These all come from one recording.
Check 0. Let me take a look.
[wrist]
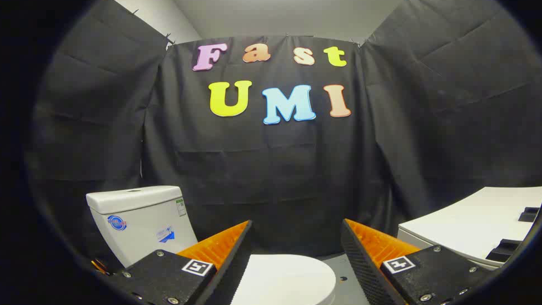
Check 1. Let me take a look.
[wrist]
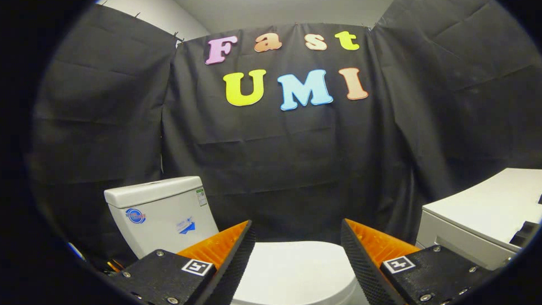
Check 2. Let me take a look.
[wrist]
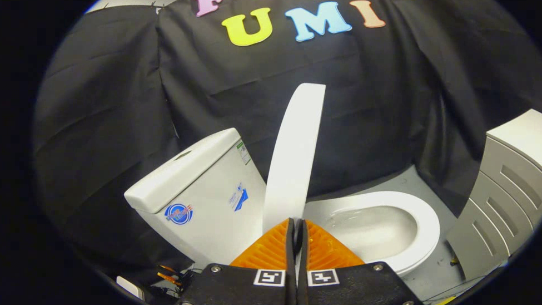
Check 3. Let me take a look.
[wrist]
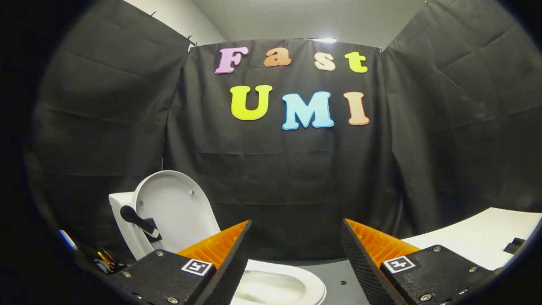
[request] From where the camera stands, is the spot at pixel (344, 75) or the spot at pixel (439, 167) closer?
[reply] The spot at pixel (439, 167) sits closer.
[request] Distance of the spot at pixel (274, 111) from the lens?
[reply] Approximately 1273 millimetres.
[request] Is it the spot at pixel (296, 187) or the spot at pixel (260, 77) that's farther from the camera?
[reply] Farther: the spot at pixel (260, 77)
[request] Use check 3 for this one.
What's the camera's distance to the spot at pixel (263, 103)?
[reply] Roughly 1296 millimetres from the viewpoint.
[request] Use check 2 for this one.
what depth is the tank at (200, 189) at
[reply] It's roughly 319 millimetres from the lens.
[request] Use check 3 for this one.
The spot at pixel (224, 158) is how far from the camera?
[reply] Its depth is about 1224 millimetres.
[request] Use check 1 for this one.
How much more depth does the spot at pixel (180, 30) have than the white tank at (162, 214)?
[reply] By about 1286 millimetres.
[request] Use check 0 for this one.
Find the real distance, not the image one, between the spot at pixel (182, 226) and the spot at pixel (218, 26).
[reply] 3241 millimetres or so.
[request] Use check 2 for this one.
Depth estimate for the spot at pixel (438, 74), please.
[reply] The spot at pixel (438, 74) sits about 563 millimetres away.
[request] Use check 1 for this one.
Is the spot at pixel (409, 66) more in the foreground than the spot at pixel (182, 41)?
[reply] Yes
